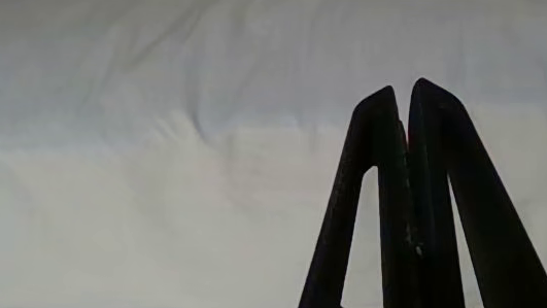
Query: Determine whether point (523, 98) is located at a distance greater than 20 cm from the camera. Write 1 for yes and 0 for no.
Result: 1
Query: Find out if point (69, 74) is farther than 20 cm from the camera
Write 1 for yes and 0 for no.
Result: 1
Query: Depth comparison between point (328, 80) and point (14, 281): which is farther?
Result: point (14, 281)
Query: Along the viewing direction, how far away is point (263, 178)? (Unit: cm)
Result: 42.5
